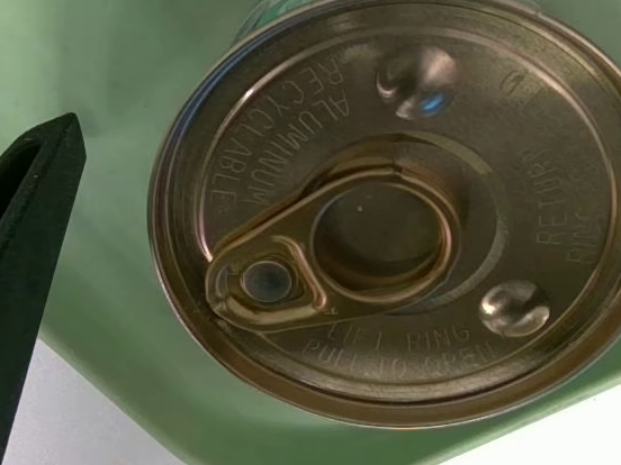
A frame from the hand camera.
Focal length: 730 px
Input: Could you figure out which of the surface at column 122, row 420 and the surface at column 6, row 199 is farther away?
Output: the surface at column 122, row 420
Input: What's the 3D distance the surface at column 122, row 420 to the surface at column 6, row 199?
Output: 0.081m
Input: please estimate depth for the surface at column 275, row 461
Output: 0.160m
